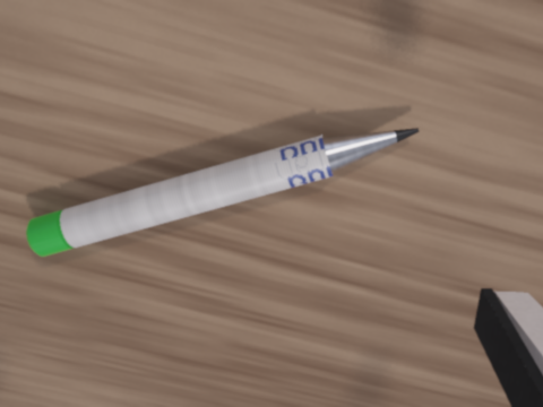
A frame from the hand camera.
Query: Give me the range from the camera to the pen located at [204, 190]. Use millimetres.
Result: Maybe 145 mm.
Query: I'd like the distance from the camera to the point at [117, 65]. Use millimetres.
Result: Depth: 143 mm.
Query: What's the depth to the point at [346, 222], in millimetres?
Result: I'd say 159 mm.
